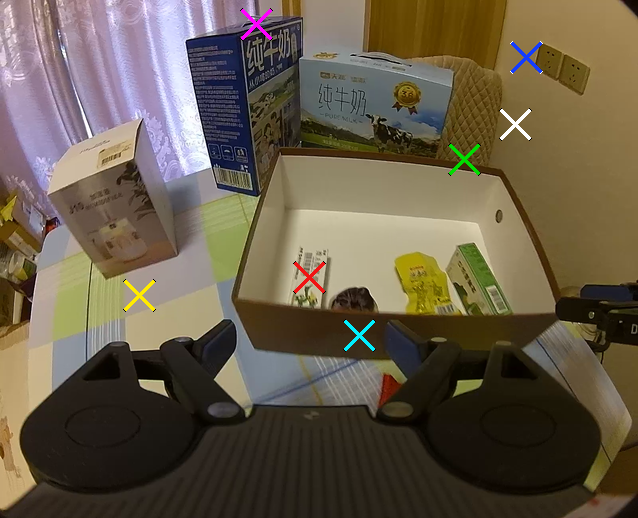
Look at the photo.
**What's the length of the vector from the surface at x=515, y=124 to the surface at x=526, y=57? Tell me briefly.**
Roughly 229 mm in a straight line.

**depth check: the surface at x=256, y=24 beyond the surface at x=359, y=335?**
Yes.

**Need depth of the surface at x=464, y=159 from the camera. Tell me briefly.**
It's about 789 mm away.

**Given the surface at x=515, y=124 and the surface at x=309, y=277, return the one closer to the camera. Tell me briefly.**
The surface at x=309, y=277, I think.

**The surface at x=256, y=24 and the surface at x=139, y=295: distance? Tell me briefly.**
441 mm or so.

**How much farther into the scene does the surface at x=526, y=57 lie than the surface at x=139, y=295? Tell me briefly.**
171 mm behind.

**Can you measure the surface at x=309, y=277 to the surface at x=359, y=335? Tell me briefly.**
About 118 mm apart.

